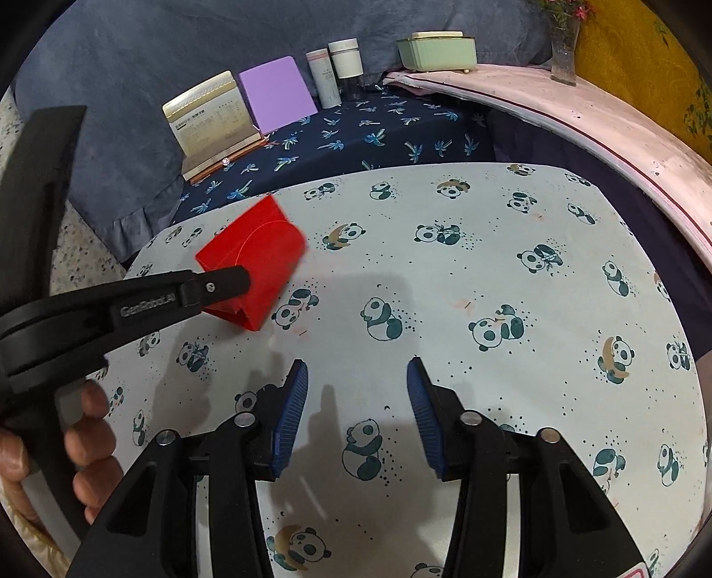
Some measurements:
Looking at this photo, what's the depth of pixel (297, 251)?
Roughly 0.212m
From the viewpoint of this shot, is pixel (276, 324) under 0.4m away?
Yes
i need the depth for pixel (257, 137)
Roughly 0.527m
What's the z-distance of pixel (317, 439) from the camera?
Roughly 0.135m
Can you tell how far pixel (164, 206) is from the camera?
Roughly 0.618m
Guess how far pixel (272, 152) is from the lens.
Roughly 0.492m
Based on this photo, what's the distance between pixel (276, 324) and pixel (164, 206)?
Roughly 0.716m
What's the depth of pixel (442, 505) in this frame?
Roughly 0.100m
